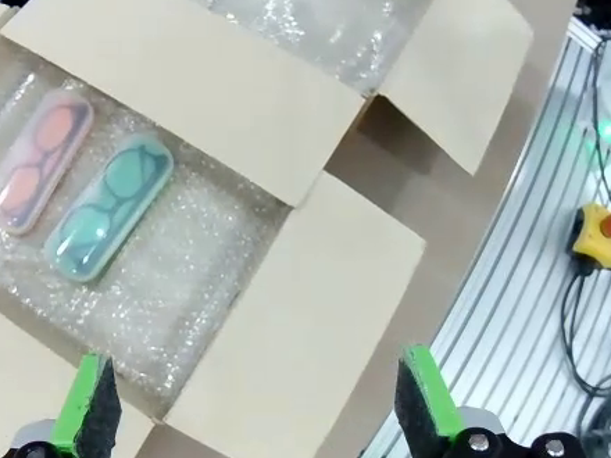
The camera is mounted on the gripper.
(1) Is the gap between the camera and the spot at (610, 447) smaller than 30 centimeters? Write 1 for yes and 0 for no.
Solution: 0
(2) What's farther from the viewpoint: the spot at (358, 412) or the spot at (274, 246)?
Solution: spot at (358, 412)
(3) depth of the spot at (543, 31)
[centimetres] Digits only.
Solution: 63.8
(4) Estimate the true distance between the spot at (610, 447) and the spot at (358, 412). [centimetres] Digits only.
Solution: 51.8
